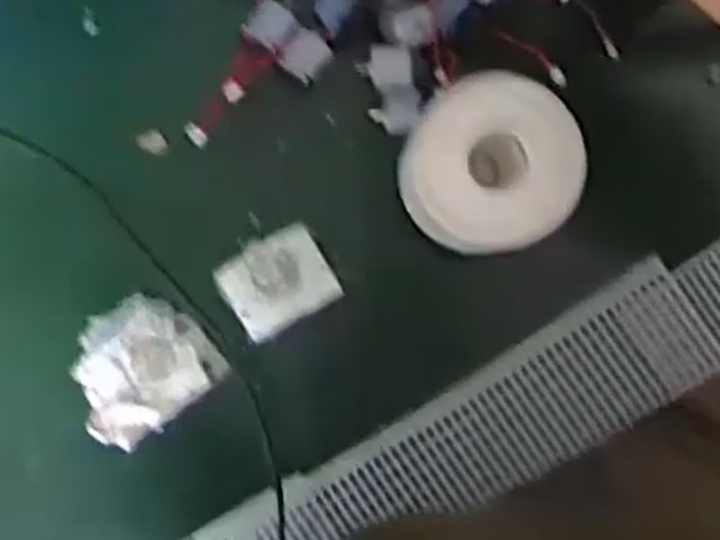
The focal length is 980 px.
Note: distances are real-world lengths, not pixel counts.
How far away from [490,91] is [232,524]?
219 mm

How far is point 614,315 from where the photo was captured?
0.43 m

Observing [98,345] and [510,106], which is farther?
[98,345]

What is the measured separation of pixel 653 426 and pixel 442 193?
24.5cm

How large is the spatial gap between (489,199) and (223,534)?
190 mm

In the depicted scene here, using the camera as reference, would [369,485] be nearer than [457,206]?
No

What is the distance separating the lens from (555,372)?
0.43 m

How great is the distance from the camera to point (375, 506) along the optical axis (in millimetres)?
431

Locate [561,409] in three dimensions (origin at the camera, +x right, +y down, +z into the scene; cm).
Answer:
(8.7, 6.1, 43.4)

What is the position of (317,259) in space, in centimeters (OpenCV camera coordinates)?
(-1.9, -0.5, 43.4)

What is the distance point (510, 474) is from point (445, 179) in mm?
140

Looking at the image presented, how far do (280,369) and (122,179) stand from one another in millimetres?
124

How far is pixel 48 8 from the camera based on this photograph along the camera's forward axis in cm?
45.0

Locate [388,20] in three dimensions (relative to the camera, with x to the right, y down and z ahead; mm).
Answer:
(12, -106, 417)

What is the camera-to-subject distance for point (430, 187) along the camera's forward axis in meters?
0.38

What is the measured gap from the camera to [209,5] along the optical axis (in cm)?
46.8

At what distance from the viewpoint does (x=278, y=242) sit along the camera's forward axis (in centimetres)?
43.3

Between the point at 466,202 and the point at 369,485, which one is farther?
the point at 369,485

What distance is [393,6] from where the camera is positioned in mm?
419

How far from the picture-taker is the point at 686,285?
0.43 metres

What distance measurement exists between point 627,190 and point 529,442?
18.0 centimetres
